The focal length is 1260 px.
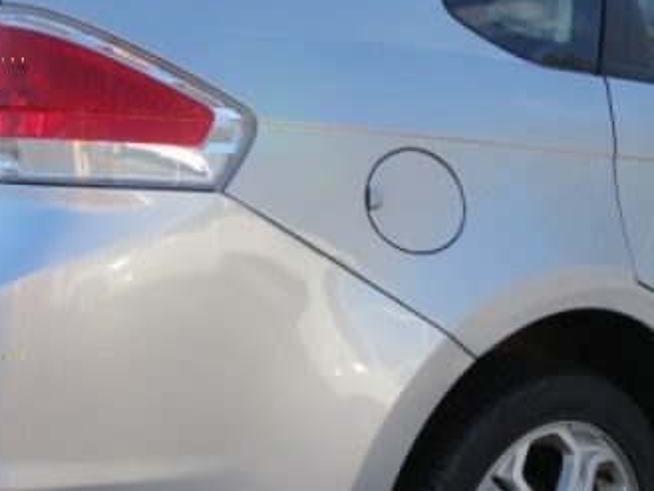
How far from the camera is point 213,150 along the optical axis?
1.98 metres

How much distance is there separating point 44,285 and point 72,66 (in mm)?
358

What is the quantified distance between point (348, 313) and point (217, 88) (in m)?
0.41

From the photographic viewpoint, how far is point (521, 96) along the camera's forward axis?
2333mm

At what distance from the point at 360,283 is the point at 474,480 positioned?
44cm

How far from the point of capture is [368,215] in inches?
81.4

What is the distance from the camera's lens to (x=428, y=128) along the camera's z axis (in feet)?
7.12

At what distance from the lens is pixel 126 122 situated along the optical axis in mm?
1971

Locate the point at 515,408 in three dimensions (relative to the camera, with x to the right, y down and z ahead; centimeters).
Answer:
(34, 29, 226)

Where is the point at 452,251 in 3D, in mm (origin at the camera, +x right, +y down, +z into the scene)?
(214, 10, 2144)

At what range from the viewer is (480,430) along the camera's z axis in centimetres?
221

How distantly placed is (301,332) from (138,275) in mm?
275

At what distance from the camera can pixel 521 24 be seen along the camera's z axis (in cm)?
246

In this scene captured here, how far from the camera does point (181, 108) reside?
1.98 m

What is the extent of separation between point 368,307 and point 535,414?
46 cm

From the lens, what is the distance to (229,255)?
1.96m

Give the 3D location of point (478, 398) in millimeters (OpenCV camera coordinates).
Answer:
(273, 276, 2257)

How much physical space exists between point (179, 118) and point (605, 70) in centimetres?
98
